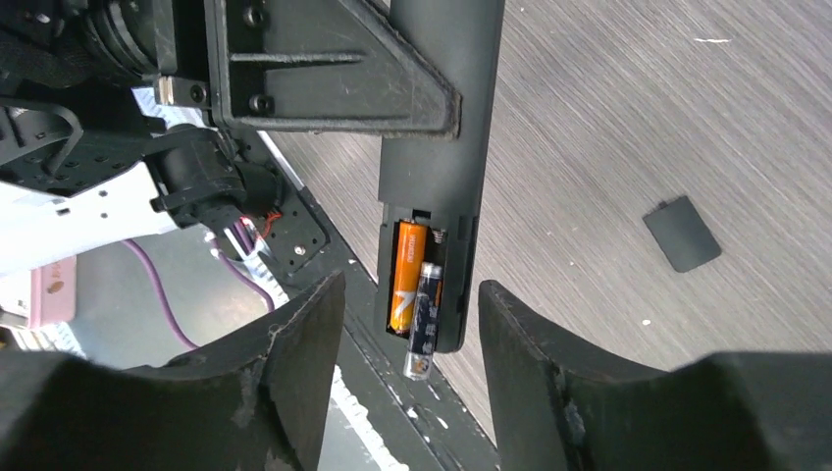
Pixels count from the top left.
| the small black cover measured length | 59 millimeters |
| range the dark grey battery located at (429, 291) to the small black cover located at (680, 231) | 296 millimeters |
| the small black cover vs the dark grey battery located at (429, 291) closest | The dark grey battery |
